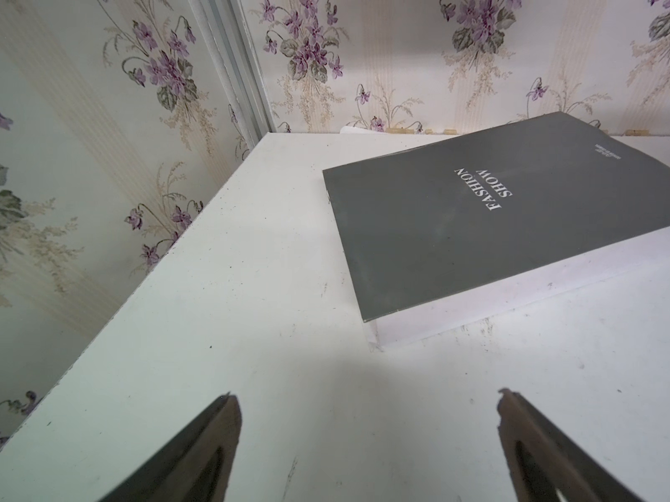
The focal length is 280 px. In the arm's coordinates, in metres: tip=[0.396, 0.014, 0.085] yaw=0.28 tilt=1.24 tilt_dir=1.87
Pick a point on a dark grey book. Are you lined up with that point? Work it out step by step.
Dark grey book: pixel (459, 213)
Spot straight below the gripper: (380, 458)
Offset right in the image ≈ 0.067 m
Offset up in the image ≈ 0.139 m
Image right, in the arm's axes = (cos(yaw), sin(yaw)) = (cos(0.28), sin(0.28)) = (0.961, 0.276)
Image up, in the arm's axes = (-sin(yaw), cos(yaw)) = (-0.276, 0.961)
Move = offset right × image right + offset up × image up = 0.067 × (0.961, 0.276) + 0.139 × (-0.276, 0.961) = (0.026, 0.152) m
New position = tip + move = (0.396, 0.014) + (0.026, 0.152) = (0.422, 0.166) m
Distance to move = √(0.026² + 0.152²) = 0.154 m
Lined up (within 0.02 m)? 0.154 ≥ 0.02, so no
